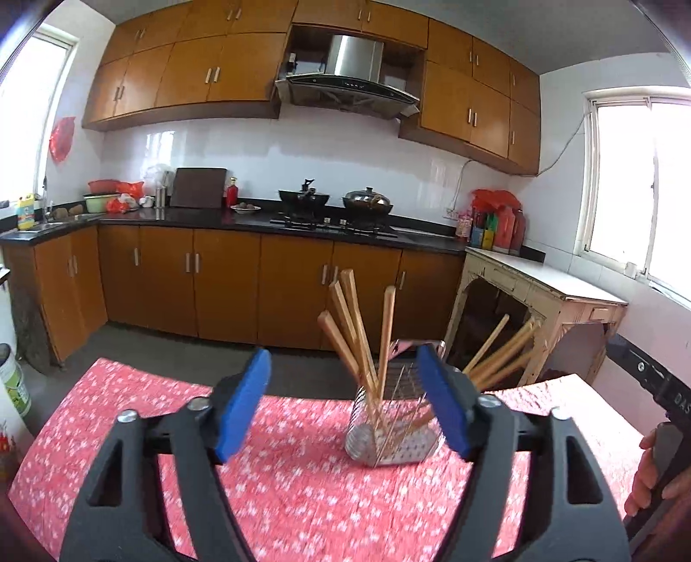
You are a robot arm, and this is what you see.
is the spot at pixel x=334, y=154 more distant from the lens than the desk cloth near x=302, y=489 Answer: Yes.
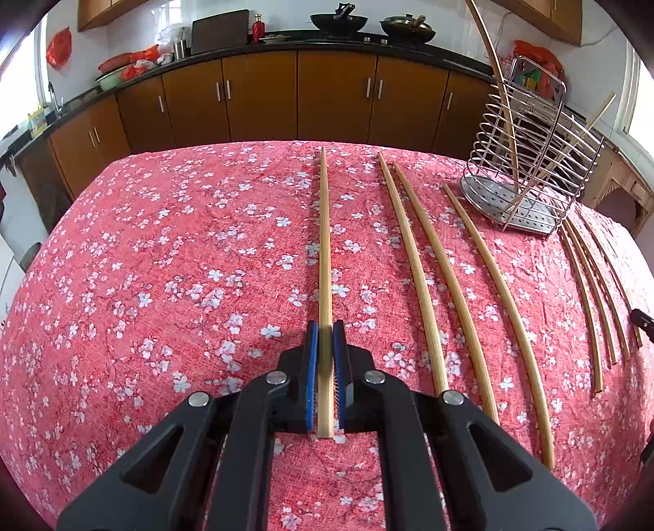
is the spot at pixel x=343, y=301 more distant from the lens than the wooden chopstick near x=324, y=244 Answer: No.
